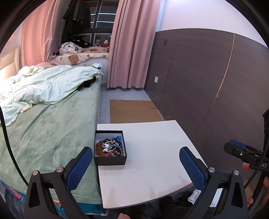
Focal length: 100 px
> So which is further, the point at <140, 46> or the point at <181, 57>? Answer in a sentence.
The more distant is the point at <140, 46>.
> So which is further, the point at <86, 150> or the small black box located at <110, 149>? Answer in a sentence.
The more distant is the small black box located at <110, 149>.
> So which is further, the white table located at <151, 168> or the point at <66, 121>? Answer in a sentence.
The more distant is the point at <66, 121>.
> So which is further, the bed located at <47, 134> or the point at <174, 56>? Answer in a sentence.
The more distant is the point at <174, 56>.
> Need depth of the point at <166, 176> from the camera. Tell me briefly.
12.4 in.
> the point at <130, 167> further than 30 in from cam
No
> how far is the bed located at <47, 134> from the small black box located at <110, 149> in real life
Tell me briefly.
Around 12.2 in.
